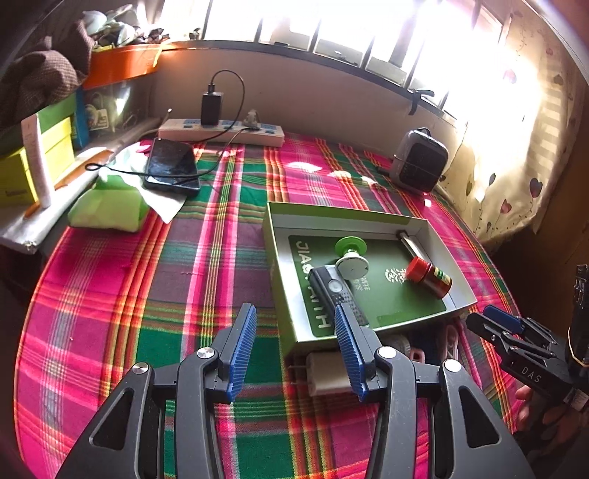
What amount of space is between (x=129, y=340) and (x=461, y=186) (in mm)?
860

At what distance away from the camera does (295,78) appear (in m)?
0.45

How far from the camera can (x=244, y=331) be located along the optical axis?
9.4 cm

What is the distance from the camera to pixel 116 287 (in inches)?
6.20

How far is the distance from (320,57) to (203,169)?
0.42 m

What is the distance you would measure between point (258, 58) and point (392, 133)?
0.42 m

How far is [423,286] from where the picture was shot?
0.780 ft

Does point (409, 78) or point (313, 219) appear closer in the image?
point (313, 219)

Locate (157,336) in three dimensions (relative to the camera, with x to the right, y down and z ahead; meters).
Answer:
(-0.106, 0.067, 0.145)

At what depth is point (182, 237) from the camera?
216 mm

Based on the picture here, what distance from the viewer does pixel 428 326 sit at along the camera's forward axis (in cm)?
20.3

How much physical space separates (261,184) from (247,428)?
0.29 meters

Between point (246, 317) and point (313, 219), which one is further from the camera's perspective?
point (313, 219)

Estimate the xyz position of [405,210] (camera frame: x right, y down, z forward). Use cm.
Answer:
(20.8, -7.5, 38.4)

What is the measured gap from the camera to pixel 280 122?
524 millimetres

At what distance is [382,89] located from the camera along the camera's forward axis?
463mm

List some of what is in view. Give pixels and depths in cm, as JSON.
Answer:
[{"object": "black remote", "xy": [336, 294], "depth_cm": 18.4}, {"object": "shallow green-lined box", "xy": [286, 253], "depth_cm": 23.4}, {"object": "red-capped jar", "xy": [431, 277], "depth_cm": 22.8}, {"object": "silvery lighter", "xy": [410, 245], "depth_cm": 28.4}, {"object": "white plug adapter", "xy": [324, 373], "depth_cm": 14.2}]

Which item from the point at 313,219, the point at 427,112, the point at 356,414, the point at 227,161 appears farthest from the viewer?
the point at 427,112
